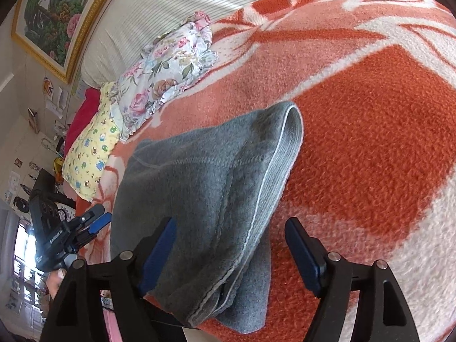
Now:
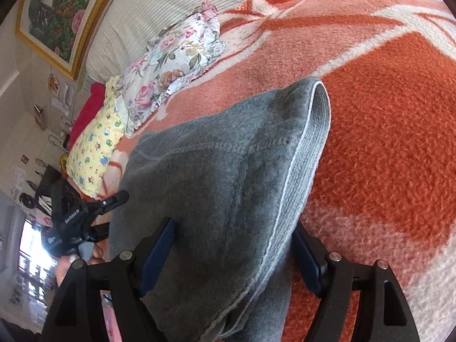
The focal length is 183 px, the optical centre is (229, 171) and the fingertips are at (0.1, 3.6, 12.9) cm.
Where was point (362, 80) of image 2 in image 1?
[336, 97]
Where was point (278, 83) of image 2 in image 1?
[264, 98]
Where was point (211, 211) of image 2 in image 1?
[205, 212]
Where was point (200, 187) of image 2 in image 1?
[196, 193]
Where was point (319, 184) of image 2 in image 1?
[293, 188]
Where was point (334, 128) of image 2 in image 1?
[307, 141]
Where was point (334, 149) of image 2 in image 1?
[306, 160]
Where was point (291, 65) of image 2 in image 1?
[275, 80]
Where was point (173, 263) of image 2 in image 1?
[175, 256]
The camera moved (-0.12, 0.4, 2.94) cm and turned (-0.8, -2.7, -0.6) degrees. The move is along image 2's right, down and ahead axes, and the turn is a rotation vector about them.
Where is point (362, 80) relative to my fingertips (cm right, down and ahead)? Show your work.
In image 1: (336, 97)
Lens distortion: too large to triangulate
Depth ≈ 11.4 cm
Right of the camera ≈ 11.7 cm
Down from the camera ≈ -8.1 cm
Offset = (right, down, depth) − fingertips = (11.7, -8.1, 11.4) − (0.1, 3.6, 12.9) = (11.6, -11.7, -1.5) cm
If I closed now, would that point be between the fingertips? no
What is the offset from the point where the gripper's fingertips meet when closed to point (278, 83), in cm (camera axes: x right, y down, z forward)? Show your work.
In image 1: (264, 98)
Lens distortion: too large to triangulate
Depth ≈ 19.5 cm
Right of the camera ≈ 5.9 cm
Down from the camera ≈ -10.6 cm
Offset = (right, down, depth) − fingertips = (5.9, -10.6, 19.5) − (0.1, 3.6, 12.9) = (5.8, -14.2, 6.6) cm
If I closed now, would that point be between the fingertips? no
